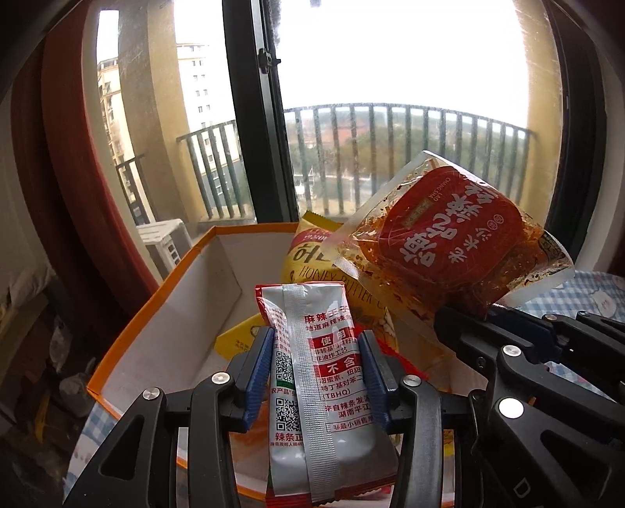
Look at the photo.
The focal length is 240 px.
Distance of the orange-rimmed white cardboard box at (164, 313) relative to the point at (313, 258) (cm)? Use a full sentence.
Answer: The point at (313, 258) and the orange-rimmed white cardboard box at (164, 313) are 14.8 centimeters apart.
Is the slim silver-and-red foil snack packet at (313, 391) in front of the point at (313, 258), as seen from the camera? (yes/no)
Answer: yes
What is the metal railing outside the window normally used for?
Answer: Keeping people from falling off.
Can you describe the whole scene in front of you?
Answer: My gripper is holding a silver-and-red foil packet over a white box with an orange rim, with other packaged items in and around the box. The box sits on a blue-and-white checked cloth by a window. Outside there is a railing, with buildings and greenery beyond it.
